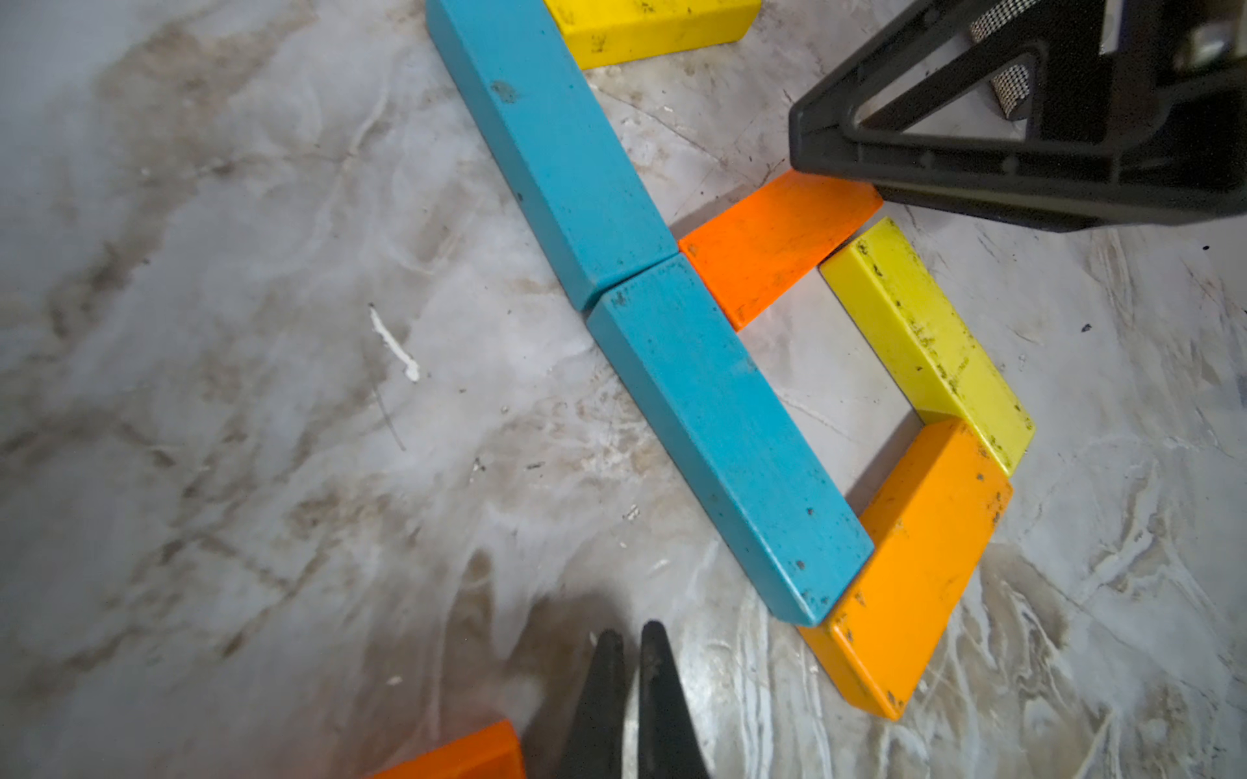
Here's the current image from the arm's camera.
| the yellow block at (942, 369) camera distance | 14 cm |
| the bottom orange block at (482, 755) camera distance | 8 cm |
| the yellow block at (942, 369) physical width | 3 cm |
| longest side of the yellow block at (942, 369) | 9 cm |
